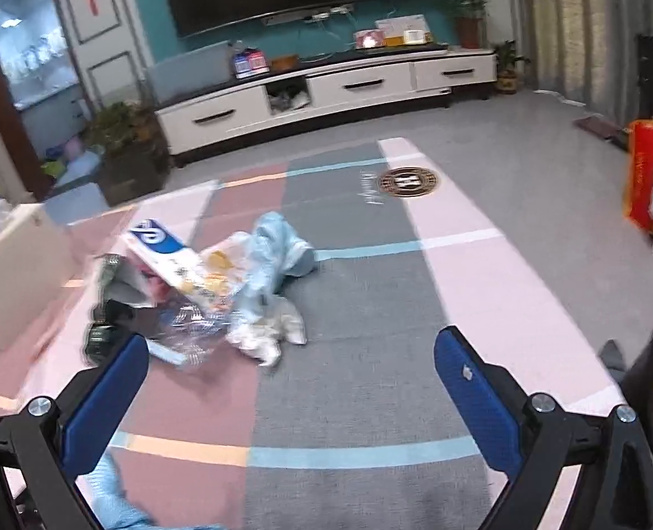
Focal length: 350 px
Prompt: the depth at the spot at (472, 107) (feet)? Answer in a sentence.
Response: In camera coordinates, the spot at (472, 107) has a depth of 6.0 feet.

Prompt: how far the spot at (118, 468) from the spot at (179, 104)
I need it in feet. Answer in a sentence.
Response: The real-world distance between the spot at (118, 468) and the spot at (179, 104) is approximately 6.0 feet.

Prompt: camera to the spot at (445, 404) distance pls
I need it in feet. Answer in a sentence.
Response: The spot at (445, 404) has a depth from the camera of 0.7 feet.

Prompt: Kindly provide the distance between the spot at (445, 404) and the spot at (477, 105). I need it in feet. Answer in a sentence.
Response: The spot at (445, 404) and the spot at (477, 105) sit about 7.0 feet from each other.

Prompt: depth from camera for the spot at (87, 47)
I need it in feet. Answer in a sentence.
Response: From the look of it, the spot at (87, 47) is 4.8 feet from the camera.

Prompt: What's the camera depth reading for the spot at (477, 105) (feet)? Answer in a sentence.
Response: Relative to the camera, the spot at (477, 105) sits at a depth of 6.1 feet.

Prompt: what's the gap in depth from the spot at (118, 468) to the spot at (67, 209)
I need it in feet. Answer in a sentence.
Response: In this image, the spot at (67, 209) is behind the spot at (118, 468) by roughly 5.3 feet.

